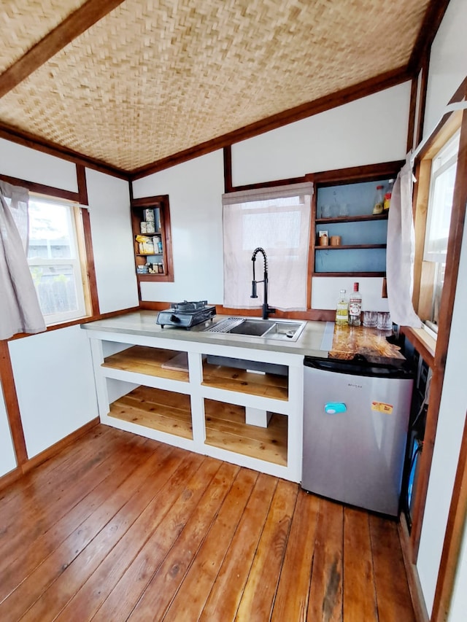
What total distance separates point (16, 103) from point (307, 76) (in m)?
1.67

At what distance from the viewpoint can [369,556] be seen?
4.08ft

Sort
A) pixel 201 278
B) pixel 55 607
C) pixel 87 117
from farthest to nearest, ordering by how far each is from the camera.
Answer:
1. pixel 201 278
2. pixel 87 117
3. pixel 55 607

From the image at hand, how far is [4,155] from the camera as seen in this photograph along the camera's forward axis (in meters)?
1.67

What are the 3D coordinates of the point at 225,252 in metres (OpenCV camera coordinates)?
(-0.07, -0.51, 2.31)

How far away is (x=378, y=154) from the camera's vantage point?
177 centimetres

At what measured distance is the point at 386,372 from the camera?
50.8 inches

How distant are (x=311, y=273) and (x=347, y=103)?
3.85ft

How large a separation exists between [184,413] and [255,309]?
111 cm

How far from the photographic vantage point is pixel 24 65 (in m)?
1.24

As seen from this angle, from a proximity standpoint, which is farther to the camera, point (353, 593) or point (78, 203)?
point (78, 203)

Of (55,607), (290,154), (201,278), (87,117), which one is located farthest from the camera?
(201,278)

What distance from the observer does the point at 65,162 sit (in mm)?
2025

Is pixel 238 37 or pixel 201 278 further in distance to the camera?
pixel 201 278

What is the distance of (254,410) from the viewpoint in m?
2.08

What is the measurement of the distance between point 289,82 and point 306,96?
0.23 meters

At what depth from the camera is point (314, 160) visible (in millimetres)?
1940

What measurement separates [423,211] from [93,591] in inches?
97.7

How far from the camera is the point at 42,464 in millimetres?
1909

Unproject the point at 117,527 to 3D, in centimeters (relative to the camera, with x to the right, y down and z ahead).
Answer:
(-63, 118, 143)

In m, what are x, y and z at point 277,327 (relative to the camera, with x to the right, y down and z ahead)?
(0.36, 0.13, 2.12)

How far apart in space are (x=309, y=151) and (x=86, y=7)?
57.4 inches

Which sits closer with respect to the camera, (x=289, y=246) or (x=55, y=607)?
(x=55, y=607)
